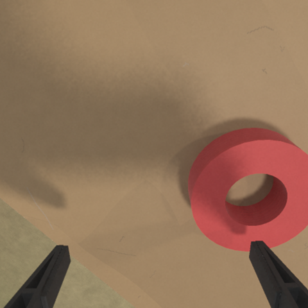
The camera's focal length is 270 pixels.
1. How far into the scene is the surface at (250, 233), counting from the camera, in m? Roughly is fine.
approx. 0.15 m
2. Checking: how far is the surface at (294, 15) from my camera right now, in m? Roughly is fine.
approx. 0.13 m
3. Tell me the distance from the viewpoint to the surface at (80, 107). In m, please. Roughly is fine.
approx. 0.14 m
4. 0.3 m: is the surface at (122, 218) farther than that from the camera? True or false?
false
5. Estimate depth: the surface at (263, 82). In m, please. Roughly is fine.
approx. 0.14 m
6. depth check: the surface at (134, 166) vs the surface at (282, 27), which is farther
the surface at (134, 166)
